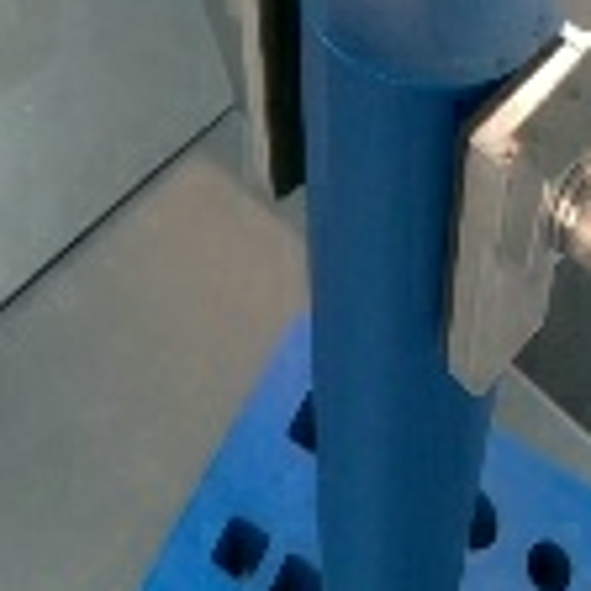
Operator: the depth at the surface at [424, 250]? Round it. Say it as you would aloud.
Robot: Five inches.
Operator: Which is the closer of the two, the surface at [382, 250] or the surface at [92, 329]?
Robot: The surface at [382, 250].
Operator: How far apart are the surface at [192, 108] and the surface at [382, 250] in real space, point to point? Round it. Say it as you would aloud.
Robot: Nineteen inches.
Operator: Need depth of the surface at [34, 145] from the camera. Round it. Say it as you would aloud.
Robot: Twenty-two inches.
